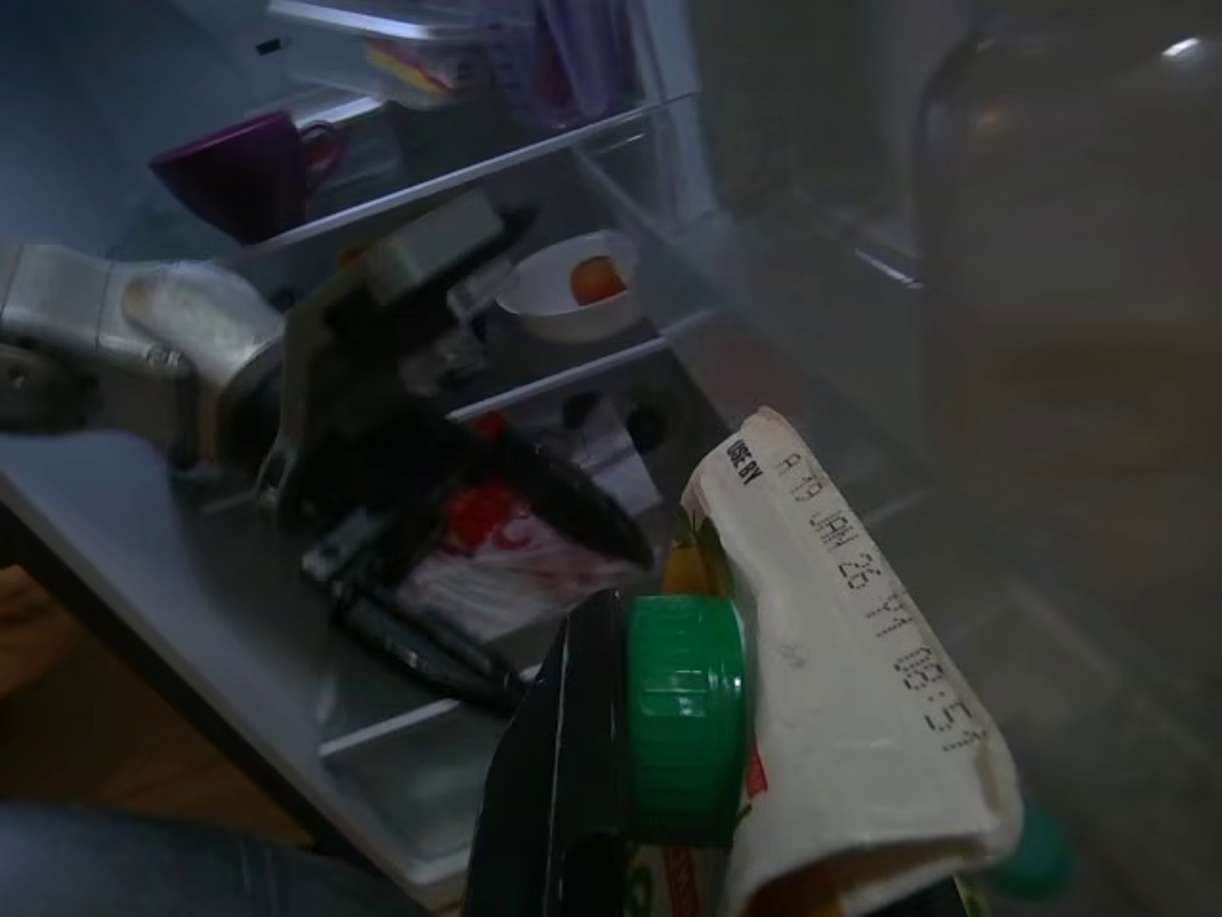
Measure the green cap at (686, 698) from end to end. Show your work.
Real size: about 2.4 cm
Edge pixels: (686, 597), (686, 845)
Apparent size = 845 - 597 = 248 px
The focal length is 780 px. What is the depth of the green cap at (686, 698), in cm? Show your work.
Depth = focal length * real size / apparent size = 780 * 2.4 / 248 = 7.5 cm
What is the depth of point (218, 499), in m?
0.60
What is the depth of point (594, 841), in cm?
6.2
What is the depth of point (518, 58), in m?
0.52
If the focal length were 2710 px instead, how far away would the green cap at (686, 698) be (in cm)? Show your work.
Depth = focal length * real size / apparent size = 2710 * 2.4 / 248 = 26.2 cm
